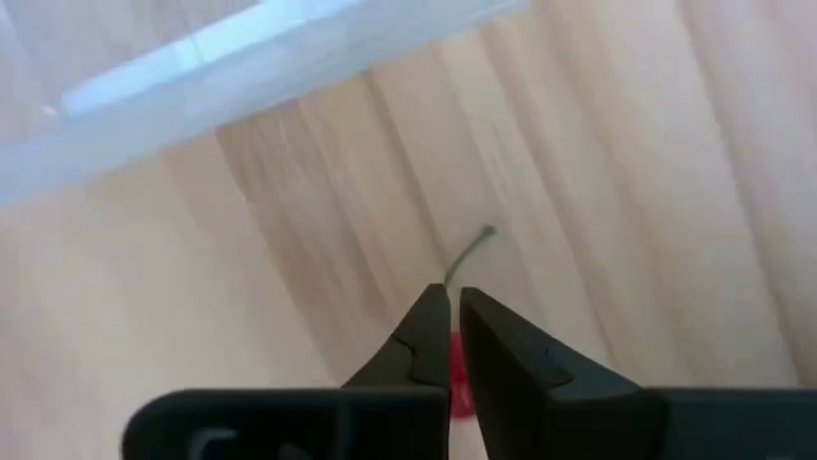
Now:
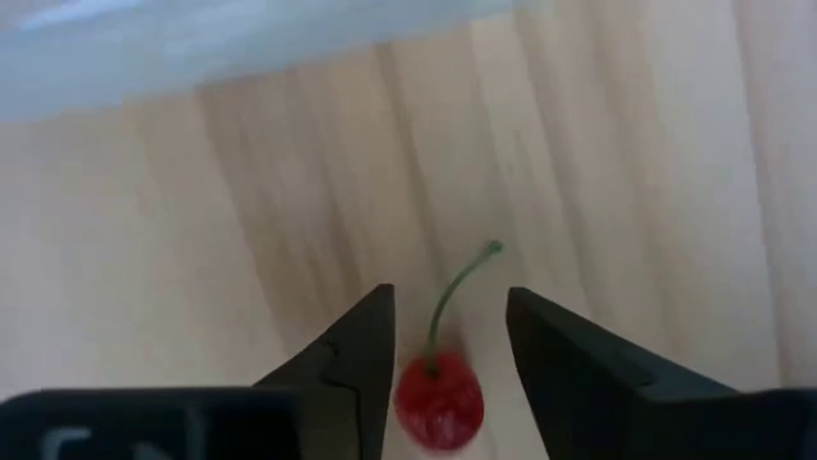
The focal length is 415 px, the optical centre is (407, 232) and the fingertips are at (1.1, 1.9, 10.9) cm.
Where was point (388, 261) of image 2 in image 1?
[397, 258]
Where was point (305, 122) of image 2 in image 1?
[309, 145]
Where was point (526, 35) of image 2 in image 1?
[491, 45]
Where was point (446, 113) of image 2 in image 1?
[430, 124]
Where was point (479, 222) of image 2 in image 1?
[473, 216]
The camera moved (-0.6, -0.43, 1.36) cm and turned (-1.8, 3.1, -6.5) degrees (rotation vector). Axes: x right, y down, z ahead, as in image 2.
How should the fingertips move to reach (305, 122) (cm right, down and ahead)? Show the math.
In image 1: (309, 145)
Lens distortion: small
With the camera's turn undone = (309, 145) rotated by (1.8, -3.1, 6.5) degrees = (296, 118)
Disparity in x = 296 − 305 = -9 px, too small to triangulate
Depth by eye ≈ 11.2 cm
Right of the camera = (x − centre x) × depth / focal length = (305 − 407) × 11.2 / 415 = -2.8 cm
Down from the camera = (y − centre y) × depth / focal length = (122 − 232) × 11.2 / 415 = -3.0 cm
Offset = (right, down, depth) − fingertips = (-2.8, -3.0, 11.2) − (1.1, 1.9, 10.9) = (-3.9, -4.9, 0.3) cm
Between the fingers? no
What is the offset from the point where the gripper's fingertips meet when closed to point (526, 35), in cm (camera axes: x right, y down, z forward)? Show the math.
In image 1: (491, 45)
Lens distortion: small
With the camera's turn undone = (491, 45) rotated by (1.8, -3.1, 6.5) degrees = (490, 41)
Disparity in x = 490 − 526 = -36 px
Pixels from centre = 490 − 407 = 83 px
Depth = (focal length × move right − pixels from centre × move ahead) / disparity = (415 × (-0.6) − 83 × 1.36) / (-36) = (-249 − 112.88) / (-36) = -361.88 / (-36) = 10.1 cm
Right of the camera = (x − centre x) × depth / focal length = (526 − 407) × 10.1 / 415 = 2.9 cm
Down from the camera = (y − centre y) × depth / focal length = (35 − 232) × 10.1 / 415 = -4.8 cm
Offset = (right, down, depth) − fingertips = (2.9, -4.8, 10.1) − (1.1, 1.9, 10.9) = (1.8, -6.7, -0.8) cm
Between the fingers? no
